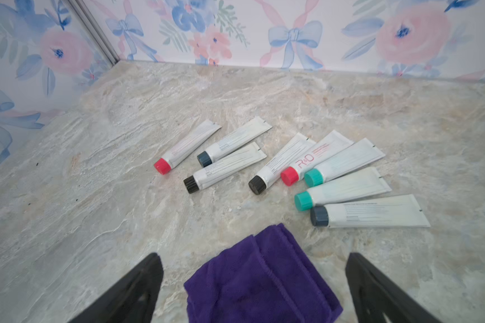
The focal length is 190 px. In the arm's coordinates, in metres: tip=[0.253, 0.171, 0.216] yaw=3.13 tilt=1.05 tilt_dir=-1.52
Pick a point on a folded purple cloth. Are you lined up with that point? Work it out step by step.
Folded purple cloth: pixel (261, 277)
Where the gripper would land if it went straight down: (275, 278)
Error right in the image ≈ -0.019 m
Error up in the image ≈ 0.001 m
Image right, in the arm's axes = (cos(yaw), sin(yaw)) = (cos(3.13), sin(3.13)) = (-1.000, 0.012)
Image up, in the arm's axes = (-sin(yaw), cos(yaw)) = (-0.012, -1.000)
Move = error right × image right + error up × image up = -0.019 × (-1.000, 0.012) + 0.001 × (-0.012, -1.000) = (0.019, -0.001) m
Goal = tip + move = (0.253, 0.171) + (0.019, -0.001) = (0.272, 0.170) m
Distance to move = √(0.019² + (-0.001)²) = 0.019 m
Lined up (within 0.02 m)? 0.019 < 0.02, so yes
